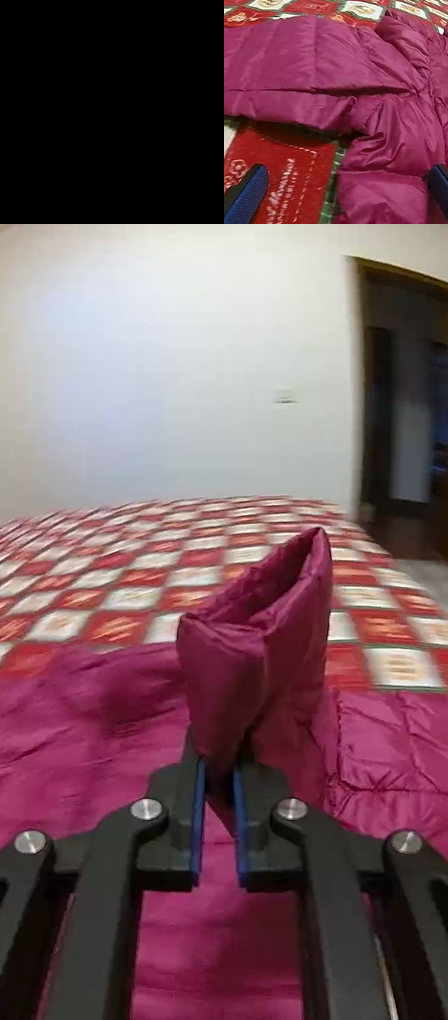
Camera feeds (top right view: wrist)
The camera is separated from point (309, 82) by 13.5 cm.
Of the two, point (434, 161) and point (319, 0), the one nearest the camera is point (434, 161).
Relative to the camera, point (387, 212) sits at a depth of 9.0 cm.
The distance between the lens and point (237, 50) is 18.0 cm.
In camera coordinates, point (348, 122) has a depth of 13.1 cm.
